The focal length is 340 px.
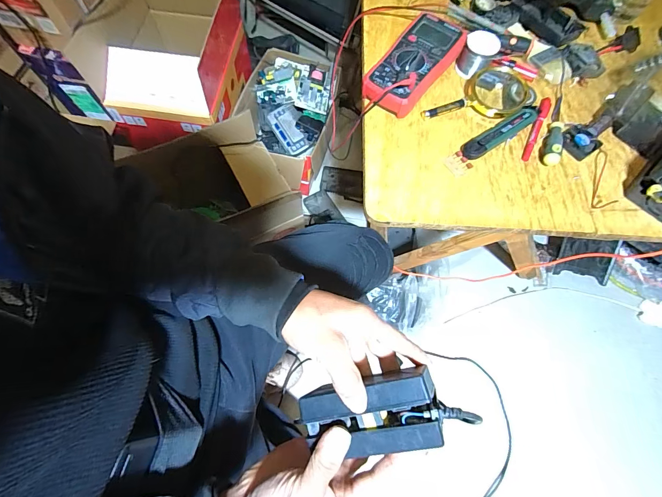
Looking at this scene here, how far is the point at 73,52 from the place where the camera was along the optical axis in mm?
784

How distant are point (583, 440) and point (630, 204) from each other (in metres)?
0.754

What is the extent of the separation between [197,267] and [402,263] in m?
0.632

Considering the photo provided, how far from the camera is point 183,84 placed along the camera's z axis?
832mm

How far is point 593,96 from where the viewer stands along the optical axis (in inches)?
22.66

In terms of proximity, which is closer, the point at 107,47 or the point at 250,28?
the point at 107,47

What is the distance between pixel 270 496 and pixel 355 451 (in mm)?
79

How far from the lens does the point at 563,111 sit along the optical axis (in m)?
0.560

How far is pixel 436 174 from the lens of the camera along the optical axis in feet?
1.647

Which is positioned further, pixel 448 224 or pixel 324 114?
pixel 324 114

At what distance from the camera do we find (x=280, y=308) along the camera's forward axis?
0.307 meters

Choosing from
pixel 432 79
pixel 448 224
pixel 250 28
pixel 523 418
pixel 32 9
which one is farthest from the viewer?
pixel 250 28

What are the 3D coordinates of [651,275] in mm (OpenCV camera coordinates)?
(926, 76, 974)

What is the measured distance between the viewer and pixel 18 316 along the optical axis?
22.7 centimetres

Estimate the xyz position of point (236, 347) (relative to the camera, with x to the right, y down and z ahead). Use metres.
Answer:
(-0.136, 0.142, 0.484)

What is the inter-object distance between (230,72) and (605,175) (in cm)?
93.1

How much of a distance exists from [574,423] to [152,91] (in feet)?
4.683

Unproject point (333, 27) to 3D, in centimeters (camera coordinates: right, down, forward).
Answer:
(0.6, -69.5, 106.0)

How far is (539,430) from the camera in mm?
914

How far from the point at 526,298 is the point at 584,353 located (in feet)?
0.719

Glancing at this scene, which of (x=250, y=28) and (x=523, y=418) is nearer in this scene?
(x=523, y=418)

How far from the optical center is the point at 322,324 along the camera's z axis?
300mm

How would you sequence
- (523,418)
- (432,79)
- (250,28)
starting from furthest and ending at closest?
(250,28) → (523,418) → (432,79)
